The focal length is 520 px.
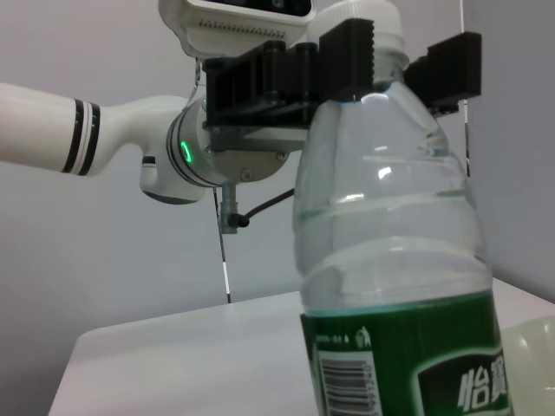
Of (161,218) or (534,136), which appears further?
(161,218)

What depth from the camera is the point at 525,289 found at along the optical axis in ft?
2.405

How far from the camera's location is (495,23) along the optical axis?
722mm

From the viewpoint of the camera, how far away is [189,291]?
79.1 centimetres

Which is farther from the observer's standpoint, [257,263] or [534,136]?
[257,263]

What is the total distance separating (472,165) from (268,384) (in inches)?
19.50

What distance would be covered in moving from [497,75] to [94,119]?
57.6cm

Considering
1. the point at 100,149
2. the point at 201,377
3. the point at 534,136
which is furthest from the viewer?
the point at 534,136

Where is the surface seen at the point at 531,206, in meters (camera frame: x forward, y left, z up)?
(0.700, -0.327, 0.004)

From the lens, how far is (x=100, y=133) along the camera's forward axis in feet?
1.200

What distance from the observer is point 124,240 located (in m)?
0.758

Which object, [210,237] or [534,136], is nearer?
[534,136]

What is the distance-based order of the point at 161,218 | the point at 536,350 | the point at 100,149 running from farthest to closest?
the point at 161,218, the point at 536,350, the point at 100,149

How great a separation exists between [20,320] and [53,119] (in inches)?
19.41

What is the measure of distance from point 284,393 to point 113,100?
455 millimetres

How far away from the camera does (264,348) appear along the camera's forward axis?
0.606 meters

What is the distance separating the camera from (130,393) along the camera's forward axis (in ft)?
1.771

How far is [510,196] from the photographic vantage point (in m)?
0.742

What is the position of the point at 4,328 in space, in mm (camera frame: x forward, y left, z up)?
(742, 390, -167)

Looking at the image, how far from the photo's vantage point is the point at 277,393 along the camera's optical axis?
507 millimetres

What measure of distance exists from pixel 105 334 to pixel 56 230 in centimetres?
16.1

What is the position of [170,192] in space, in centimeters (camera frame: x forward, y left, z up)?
(38.6, 8.3, 1.2)

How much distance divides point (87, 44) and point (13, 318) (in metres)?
0.392
